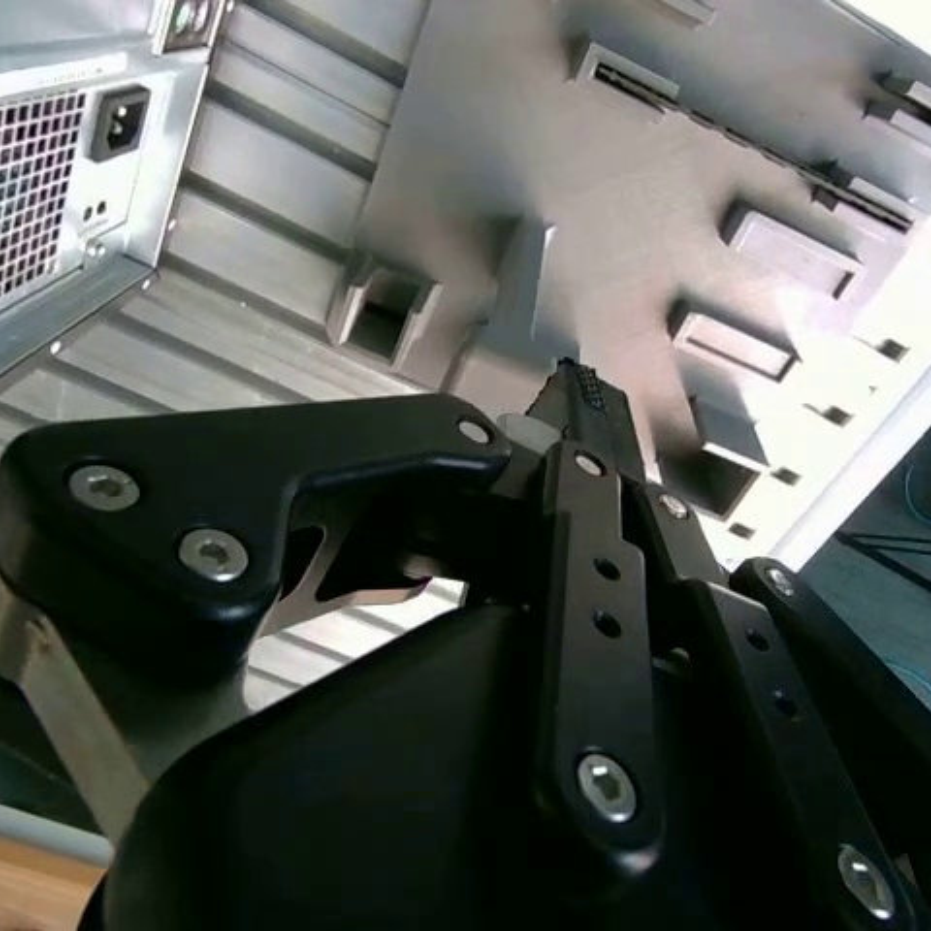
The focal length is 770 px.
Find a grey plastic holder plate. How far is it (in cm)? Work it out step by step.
Pixel: (503, 136)
Edge pixels: (395, 121), (885, 274)
Span in pixels = sqrt((885 - 395)**2 + (274 - 121)**2) = 513 px
Real span ~ 21.4 cm
Distance from the camera = focal length * real span / span in pixels = 770 * 21.4 / 513 = 32.1 cm
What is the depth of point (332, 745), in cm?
6.6
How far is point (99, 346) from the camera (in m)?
0.369
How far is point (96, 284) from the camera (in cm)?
30.5
